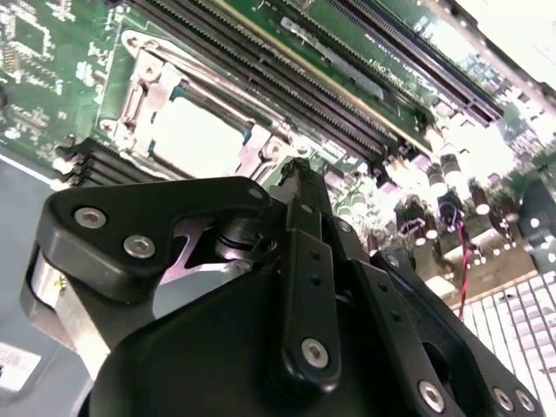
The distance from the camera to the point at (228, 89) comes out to 16cm.
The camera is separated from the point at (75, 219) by 7cm.
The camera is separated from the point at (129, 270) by 7cm.
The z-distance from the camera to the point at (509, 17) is 7cm.
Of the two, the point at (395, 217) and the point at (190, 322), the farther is the point at (395, 217).
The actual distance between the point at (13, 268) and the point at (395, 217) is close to 22cm.
